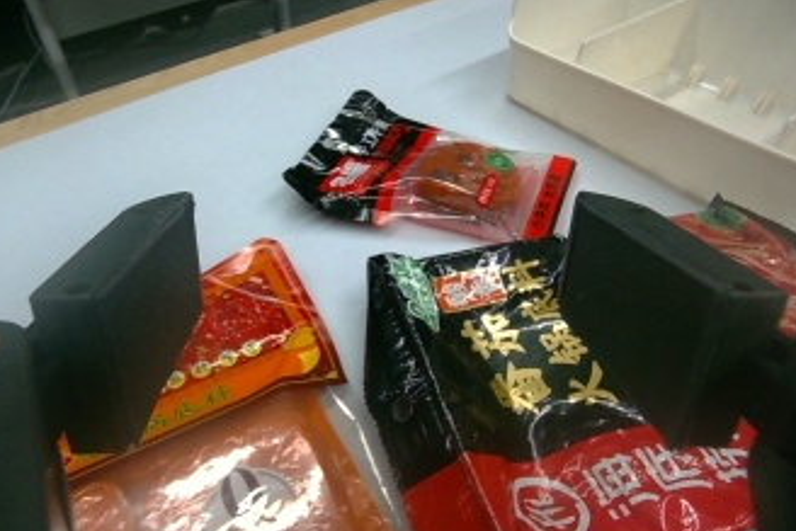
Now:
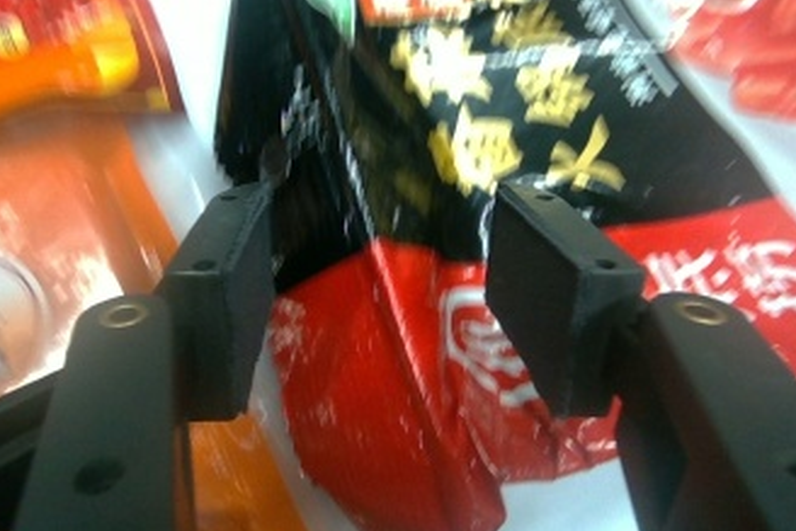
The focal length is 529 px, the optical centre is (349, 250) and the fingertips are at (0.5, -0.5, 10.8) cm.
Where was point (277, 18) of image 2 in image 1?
[396, 328]
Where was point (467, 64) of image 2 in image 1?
[508, 333]
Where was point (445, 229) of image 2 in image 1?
[507, 440]
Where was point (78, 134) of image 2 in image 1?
[294, 398]
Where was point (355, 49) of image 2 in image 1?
[439, 333]
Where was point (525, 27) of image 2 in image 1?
[540, 306]
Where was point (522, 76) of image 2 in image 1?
[544, 335]
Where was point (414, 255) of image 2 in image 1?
[489, 459]
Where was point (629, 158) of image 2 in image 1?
[617, 383]
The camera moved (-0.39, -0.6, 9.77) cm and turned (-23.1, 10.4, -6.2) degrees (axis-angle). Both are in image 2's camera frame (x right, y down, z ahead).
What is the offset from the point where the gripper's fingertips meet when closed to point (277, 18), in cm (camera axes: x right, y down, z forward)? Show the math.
In image 1: (396, 328)
Lens distortion: small
Without the rotation = (396, 328) rotated by (23.1, -10.4, 6.2) degrees = (302, 110)
Disparity in y = 110 - 18 = 92 px
Pixels from centre = 110 - 250 = -140 px
Depth = (focal length * move down - pixels from centre * move ahead) / disparity = (529 * (-0.6) - (-140) * 9.77) / 92 = (-317.4 - (-1367.8)) / 92 = 1050.4 / 92 = 11.4 cm
Right of the camera = (x - centre x) * depth / focal length = (277 - 349) * 11.4 / 529 = -1.6 cm
Down from the camera = (y - centre y) * depth / focal length = (18 - 250) * 11.4 / 529 = -5.0 cm
Offset = (right, down, depth) - fingertips = (-1.6, -5.0, 11.4) - (0.5, -0.5, 10.8) = (-2.1, -4.5, 0.6) cm
Is that point where the fingertips would close? no
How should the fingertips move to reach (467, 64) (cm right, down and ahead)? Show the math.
In image 1: (508, 333)
Lens distortion: small
Without the rotation = (508, 333) rotated by (23.1, -10.4, 6.2) degrees = (410, 128)
Disparity in y = 128 - 64 = 64 px
Pixels from centre = 128 - 250 = -122 px
Depth = (focal length * move down - pixels from centre * move ahead) / disparity = (529 * (-0.6) - (-122) * 9.77) / 64 = (-317.4 - (-1191.94)) / 64 = 874.54 / 64 = 13.7 cm
Right of the camera = (x - centre x) * depth / focal length = (467 - 349) * 13.7 / 529 = 3.1 cm
Down from the camera = (y - centre y) * depth / focal length = (64 - 250) * 13.7 / 529 = -4.8 cm
Offset = (right, down, depth) - fingertips = (3.1, -4.8, 13.7) - (0.5, -0.5, 10.8) = (2.6, -4.3, 2.9) cm
Is that point where the fingertips would close? no
